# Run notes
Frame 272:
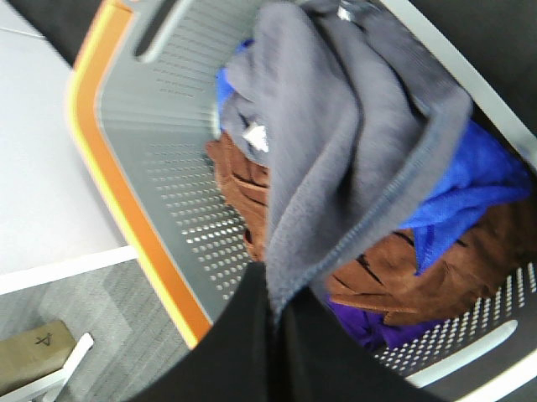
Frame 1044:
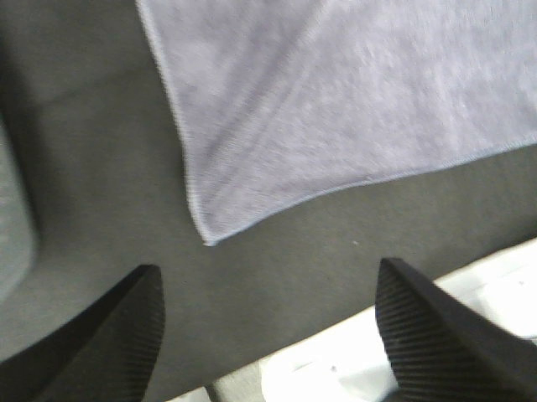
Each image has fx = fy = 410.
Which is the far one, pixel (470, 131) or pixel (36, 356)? Seen from the camera, of pixel (470, 131) and pixel (36, 356) the further one is pixel (470, 131).
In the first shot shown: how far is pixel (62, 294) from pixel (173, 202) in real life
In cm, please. Taking depth into account, pixel (173, 202) and pixel (62, 294) are 182.4 cm apart.
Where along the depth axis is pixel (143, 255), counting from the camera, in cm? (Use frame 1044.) Pixel (143, 255) lies at roughly 32.8 cm from the camera.
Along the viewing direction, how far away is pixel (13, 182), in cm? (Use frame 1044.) The range from the camera to pixel (13, 182) is 29.7 cm.
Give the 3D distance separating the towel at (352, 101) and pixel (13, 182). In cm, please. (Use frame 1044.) distance from the towel at (352, 101) to pixel (13, 182) is roughly 25.4 cm
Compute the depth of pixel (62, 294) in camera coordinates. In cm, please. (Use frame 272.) From the lens, pixel (62, 294) is about 194.2 cm away.
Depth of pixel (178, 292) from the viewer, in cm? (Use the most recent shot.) The distance from the camera to pixel (178, 292) comes out to 33.8 cm.
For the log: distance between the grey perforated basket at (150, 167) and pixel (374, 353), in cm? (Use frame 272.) The real-world distance between the grey perforated basket at (150, 167) and pixel (374, 353) is approximately 28.2 cm.
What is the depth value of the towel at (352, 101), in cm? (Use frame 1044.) Along the camera's viewing axis, the towel at (352, 101) is 31.5 cm out.
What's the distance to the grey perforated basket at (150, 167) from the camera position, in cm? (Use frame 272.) The distance from the camera to the grey perforated basket at (150, 167) is 42.6 cm.
